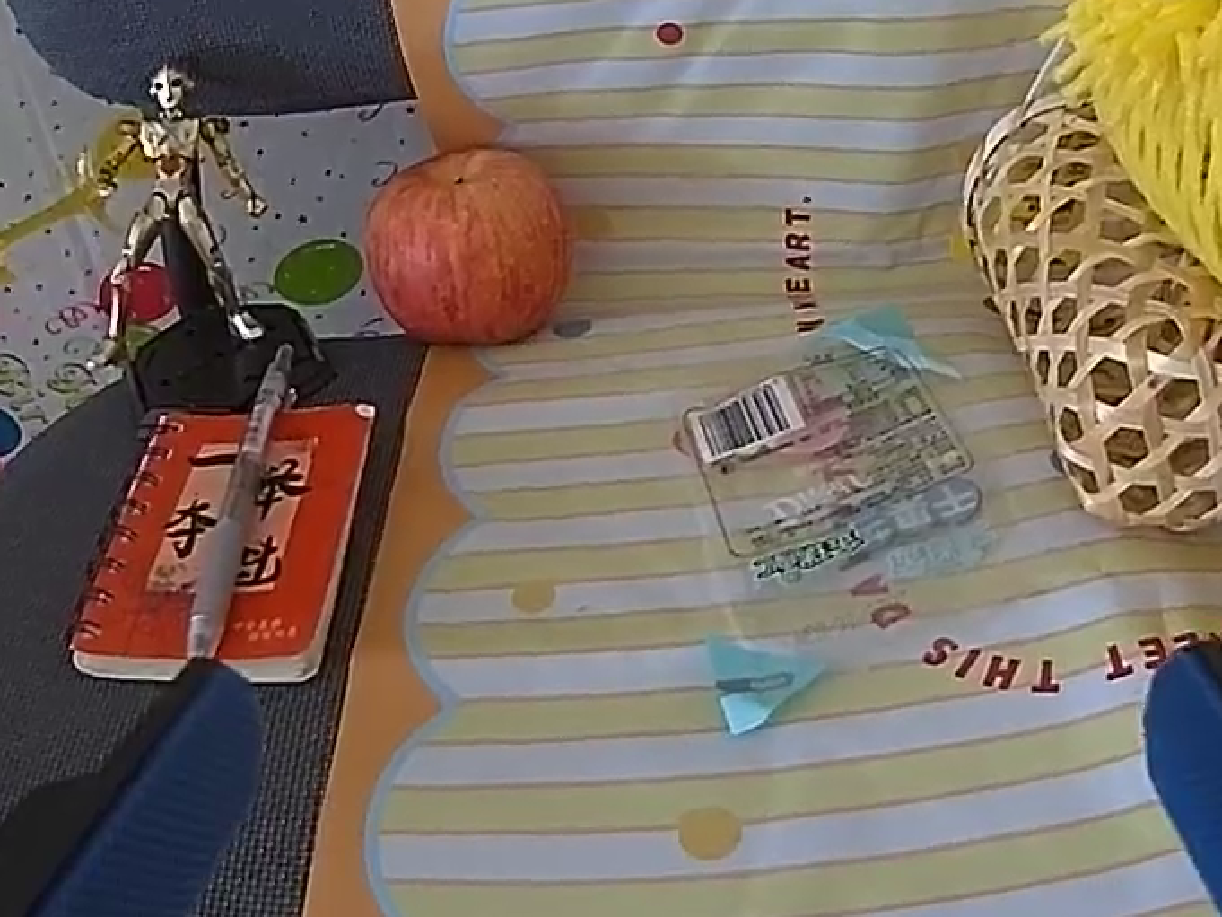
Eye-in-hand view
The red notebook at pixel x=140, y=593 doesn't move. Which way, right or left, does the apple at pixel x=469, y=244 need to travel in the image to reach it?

left

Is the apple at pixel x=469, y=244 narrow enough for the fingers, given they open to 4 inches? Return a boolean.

true

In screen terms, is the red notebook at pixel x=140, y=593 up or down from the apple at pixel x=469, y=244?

down

